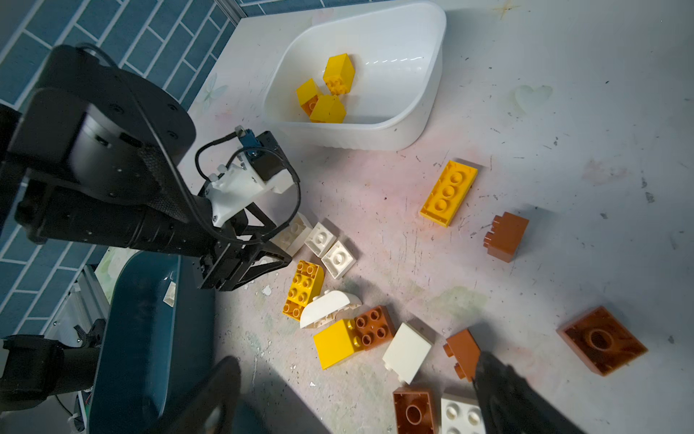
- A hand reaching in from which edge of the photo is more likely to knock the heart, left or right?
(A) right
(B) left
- A
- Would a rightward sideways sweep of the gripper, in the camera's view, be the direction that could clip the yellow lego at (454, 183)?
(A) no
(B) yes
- B
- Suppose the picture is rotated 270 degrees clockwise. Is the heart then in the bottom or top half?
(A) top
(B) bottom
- A
